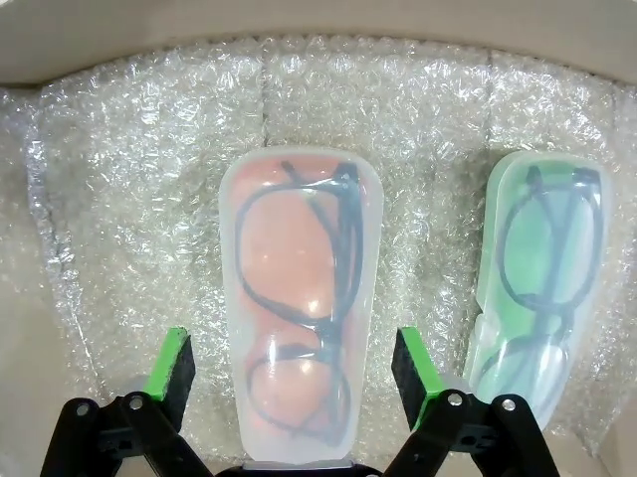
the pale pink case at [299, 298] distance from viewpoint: 154mm
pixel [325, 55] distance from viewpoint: 122mm
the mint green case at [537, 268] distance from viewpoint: 132mm
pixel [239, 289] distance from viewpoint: 154mm
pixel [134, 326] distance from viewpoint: 173mm
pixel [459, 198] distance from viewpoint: 148mm
